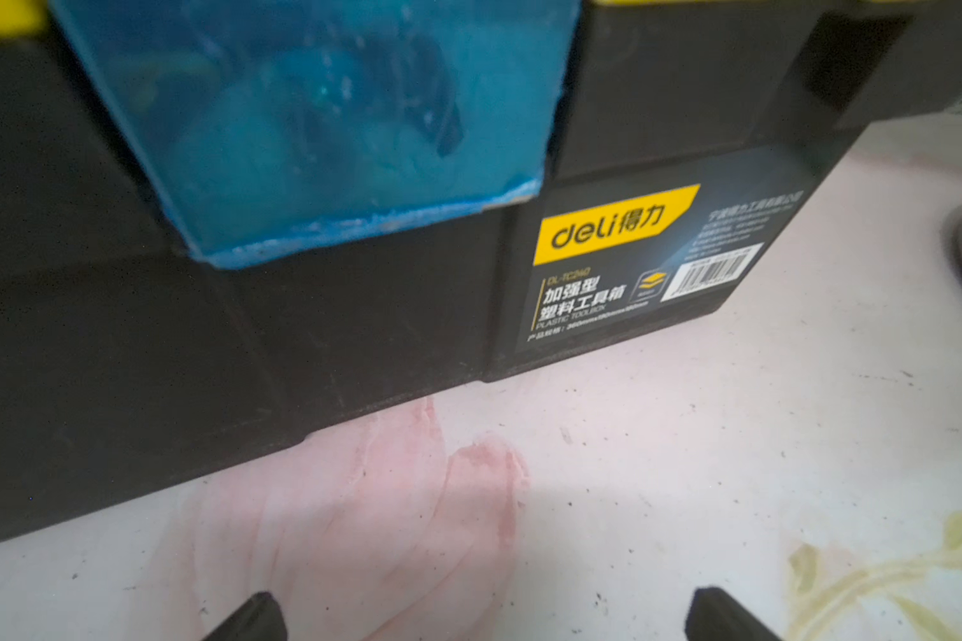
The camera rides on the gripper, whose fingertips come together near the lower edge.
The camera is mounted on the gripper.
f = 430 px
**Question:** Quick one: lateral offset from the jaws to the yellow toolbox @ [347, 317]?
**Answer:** Left by 3.8 centimeters.

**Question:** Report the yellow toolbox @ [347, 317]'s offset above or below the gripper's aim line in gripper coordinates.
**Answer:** Up by 4.8 centimeters.

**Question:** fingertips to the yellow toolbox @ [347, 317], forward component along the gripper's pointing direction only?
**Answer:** 4.7 centimeters.

